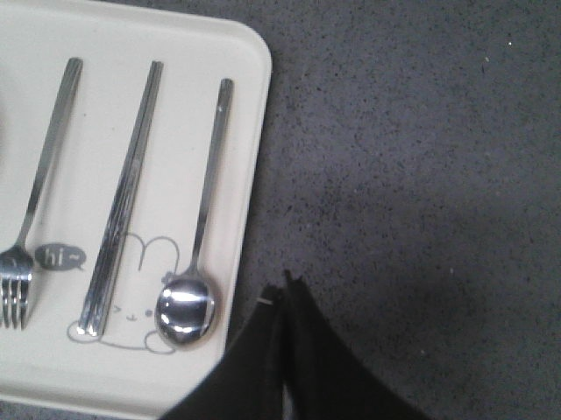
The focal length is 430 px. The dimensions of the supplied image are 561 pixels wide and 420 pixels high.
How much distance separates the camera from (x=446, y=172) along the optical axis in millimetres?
298

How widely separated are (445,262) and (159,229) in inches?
7.36

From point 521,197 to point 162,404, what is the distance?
10.44 inches

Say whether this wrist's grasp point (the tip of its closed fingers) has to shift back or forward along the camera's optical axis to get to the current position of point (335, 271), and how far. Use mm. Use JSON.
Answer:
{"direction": "forward", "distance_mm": 162}

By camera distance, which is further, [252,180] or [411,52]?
[411,52]

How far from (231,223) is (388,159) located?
0.382 feet

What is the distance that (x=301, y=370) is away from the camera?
0.077 meters

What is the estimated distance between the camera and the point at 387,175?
296 mm

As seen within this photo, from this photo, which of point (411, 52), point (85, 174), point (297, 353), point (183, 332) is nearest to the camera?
point (297, 353)

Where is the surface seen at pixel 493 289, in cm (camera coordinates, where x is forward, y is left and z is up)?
(28.0, -13.8, -5.7)

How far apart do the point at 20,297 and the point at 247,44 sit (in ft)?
0.718

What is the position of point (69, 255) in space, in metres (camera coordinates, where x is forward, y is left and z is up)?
(0.274, 0.131, -0.035)

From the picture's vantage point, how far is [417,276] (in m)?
0.280

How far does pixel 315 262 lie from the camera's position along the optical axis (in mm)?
280

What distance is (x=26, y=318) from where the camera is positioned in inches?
10.41

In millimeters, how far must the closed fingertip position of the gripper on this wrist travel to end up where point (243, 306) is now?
161

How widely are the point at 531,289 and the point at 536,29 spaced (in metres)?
0.194

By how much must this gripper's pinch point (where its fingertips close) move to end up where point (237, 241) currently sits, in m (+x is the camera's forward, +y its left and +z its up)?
(0.157, 0.029, 0.006)

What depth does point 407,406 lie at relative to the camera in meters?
0.064

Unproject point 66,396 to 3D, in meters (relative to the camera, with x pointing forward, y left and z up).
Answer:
(0.254, 0.123, -0.115)

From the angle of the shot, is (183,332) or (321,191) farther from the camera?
(321,191)

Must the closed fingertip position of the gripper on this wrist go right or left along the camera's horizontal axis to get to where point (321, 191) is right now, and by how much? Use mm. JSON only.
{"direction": "right", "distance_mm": 26}

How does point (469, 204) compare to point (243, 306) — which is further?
point (469, 204)

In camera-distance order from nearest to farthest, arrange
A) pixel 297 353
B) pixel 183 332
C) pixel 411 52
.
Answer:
1. pixel 297 353
2. pixel 183 332
3. pixel 411 52

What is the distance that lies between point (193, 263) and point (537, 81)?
0.277 meters

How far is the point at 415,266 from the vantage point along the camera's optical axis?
0.281 meters

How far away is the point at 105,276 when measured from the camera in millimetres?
268
